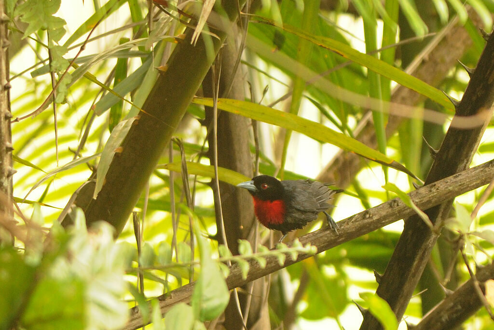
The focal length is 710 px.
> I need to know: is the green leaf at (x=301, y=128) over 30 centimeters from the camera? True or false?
True.
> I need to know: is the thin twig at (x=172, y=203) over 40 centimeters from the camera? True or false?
True.
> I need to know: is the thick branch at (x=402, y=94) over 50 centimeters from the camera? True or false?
True.
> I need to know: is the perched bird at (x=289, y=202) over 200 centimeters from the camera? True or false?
False.
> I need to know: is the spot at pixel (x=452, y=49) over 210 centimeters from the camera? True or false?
False.
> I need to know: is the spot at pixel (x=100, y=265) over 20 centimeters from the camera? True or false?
True.
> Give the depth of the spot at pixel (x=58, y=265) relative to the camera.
Approximately 42.4 centimeters.
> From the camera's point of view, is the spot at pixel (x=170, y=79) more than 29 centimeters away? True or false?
True.
